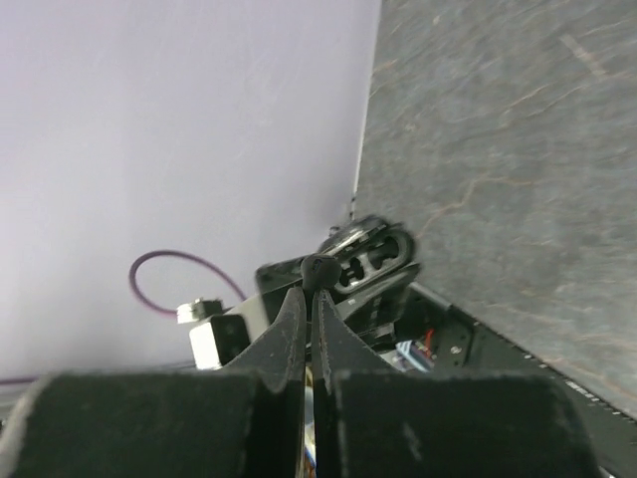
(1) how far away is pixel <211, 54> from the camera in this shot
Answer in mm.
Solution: 638mm
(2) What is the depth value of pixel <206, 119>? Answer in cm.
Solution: 66.8cm
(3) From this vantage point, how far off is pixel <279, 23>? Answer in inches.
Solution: 26.3in
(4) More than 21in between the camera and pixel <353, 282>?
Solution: No
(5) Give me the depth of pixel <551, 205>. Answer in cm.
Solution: 40.8cm
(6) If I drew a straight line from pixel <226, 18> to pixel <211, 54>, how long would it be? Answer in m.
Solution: 0.062m
